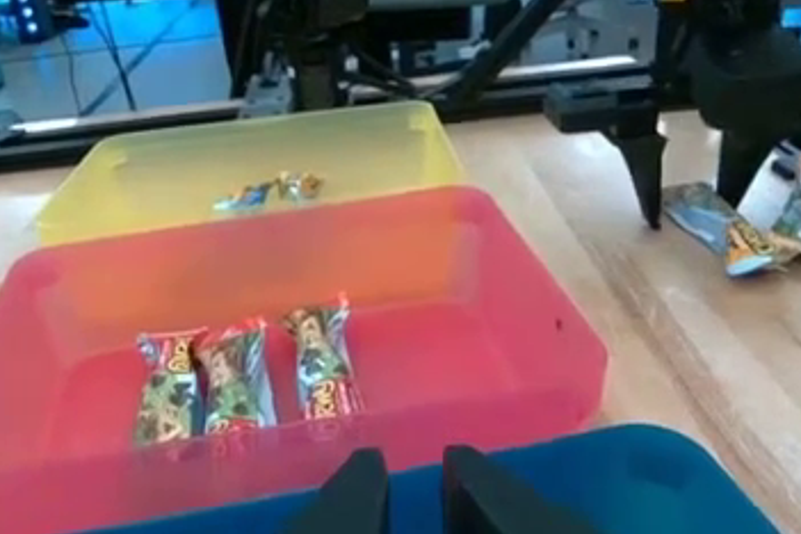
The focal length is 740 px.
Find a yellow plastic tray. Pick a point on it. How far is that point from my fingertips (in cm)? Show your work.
Where the fingertips would meet: pixel (408, 470), depth ≈ 11.0 cm
Yellow plastic tray: pixel (357, 151), depth ≈ 56.9 cm
Ahead = object depth - fingertip depth = 56.9 - 11.0 = 45.9 cm
Right of the fingertips ≈ 0.3 cm
Down from the fingertips ≈ -16.5 cm
Total distance = √(ahead² + right² + down²) = √(45.9² + 0.3² + (-16.5)²) = 48.8 cm
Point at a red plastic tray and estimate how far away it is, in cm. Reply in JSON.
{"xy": [516, 322], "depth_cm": 36.7}
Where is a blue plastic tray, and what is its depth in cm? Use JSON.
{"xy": [674, 503], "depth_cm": 22.6}
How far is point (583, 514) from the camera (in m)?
0.239
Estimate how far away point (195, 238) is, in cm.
41.0
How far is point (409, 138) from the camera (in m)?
0.569
